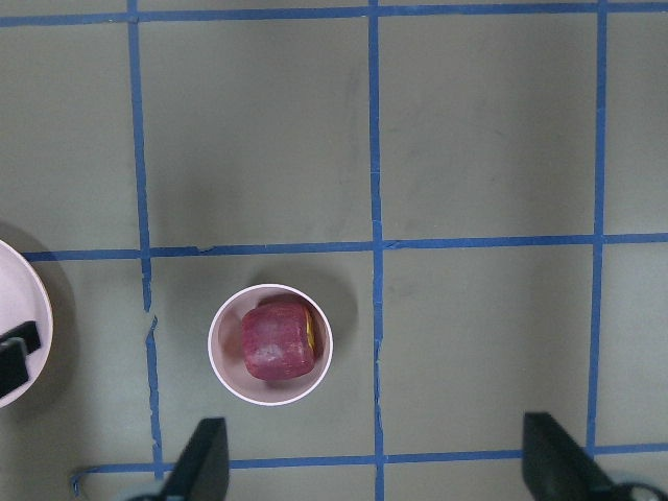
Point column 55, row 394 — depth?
51.7 cm

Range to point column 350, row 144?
49.9 cm

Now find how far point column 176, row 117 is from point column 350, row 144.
17.8 cm

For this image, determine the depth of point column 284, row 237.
50.8 cm

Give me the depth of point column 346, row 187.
50.4 cm

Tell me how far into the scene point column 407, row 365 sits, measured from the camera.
52.4 cm

